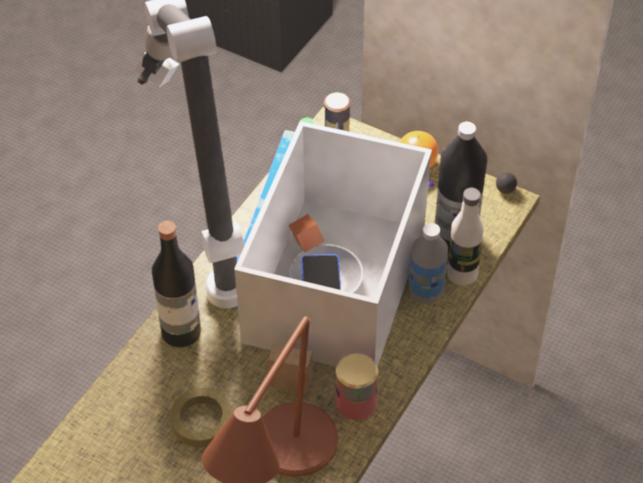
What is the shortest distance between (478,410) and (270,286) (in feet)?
4.387

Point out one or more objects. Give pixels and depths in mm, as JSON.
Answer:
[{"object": "ball", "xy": [506, 183], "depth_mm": 2775}, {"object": "bottle", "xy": [175, 291], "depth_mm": 2432}]

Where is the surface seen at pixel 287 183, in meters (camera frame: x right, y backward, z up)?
(-0.065, -2.607, 0.111)

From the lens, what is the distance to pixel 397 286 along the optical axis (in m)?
2.551

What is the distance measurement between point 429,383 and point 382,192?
1069 millimetres

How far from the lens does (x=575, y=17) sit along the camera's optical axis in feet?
8.842

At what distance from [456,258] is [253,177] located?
160.7 centimetres

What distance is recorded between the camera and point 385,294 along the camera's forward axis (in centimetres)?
241.6

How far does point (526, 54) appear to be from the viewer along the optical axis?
2.830 metres

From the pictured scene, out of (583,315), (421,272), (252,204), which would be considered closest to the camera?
(421,272)

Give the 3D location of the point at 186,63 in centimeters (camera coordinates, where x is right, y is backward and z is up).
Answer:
(-22.3, -227.0, 29.4)

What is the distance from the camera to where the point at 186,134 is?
4245 millimetres

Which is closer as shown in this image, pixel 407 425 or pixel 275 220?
pixel 275 220

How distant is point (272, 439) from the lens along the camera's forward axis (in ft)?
7.915

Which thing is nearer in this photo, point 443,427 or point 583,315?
point 443,427

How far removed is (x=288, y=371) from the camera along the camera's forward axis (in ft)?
8.056

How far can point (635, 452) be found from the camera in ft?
11.501

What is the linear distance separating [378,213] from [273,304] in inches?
15.93
